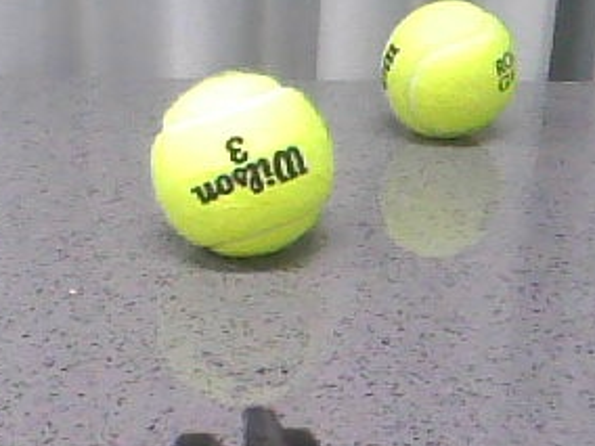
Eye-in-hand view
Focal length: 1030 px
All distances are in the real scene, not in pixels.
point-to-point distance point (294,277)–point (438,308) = 5.2 cm.
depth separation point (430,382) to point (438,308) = 4.6 cm.
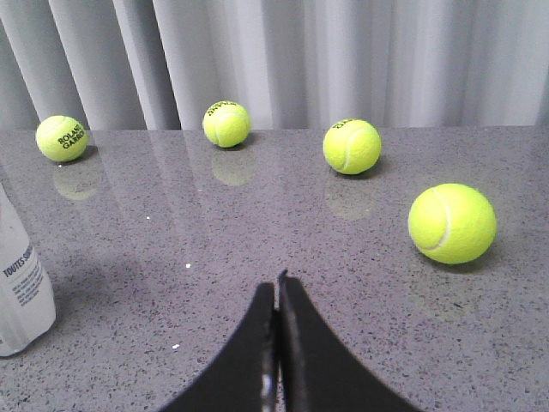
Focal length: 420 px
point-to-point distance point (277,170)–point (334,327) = 26.9 cm.
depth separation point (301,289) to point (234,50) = 52.4 cm.
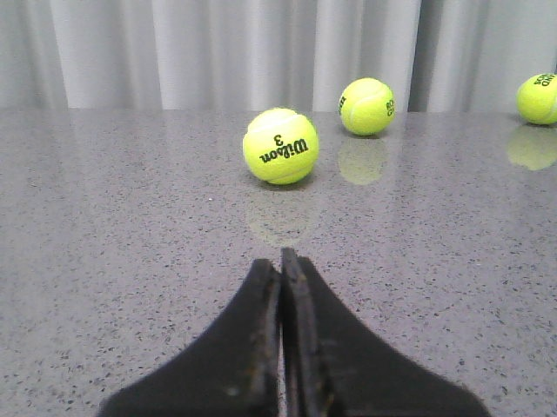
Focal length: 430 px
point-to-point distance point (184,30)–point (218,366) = 58.8 cm.
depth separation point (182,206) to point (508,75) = 27.3 cm.
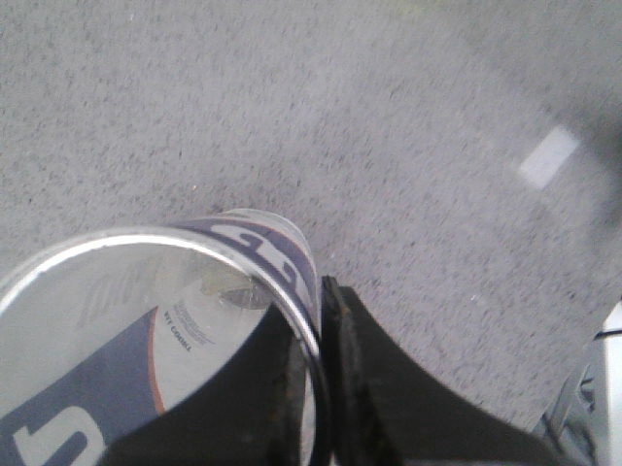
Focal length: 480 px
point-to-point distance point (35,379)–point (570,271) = 37.4 cm.
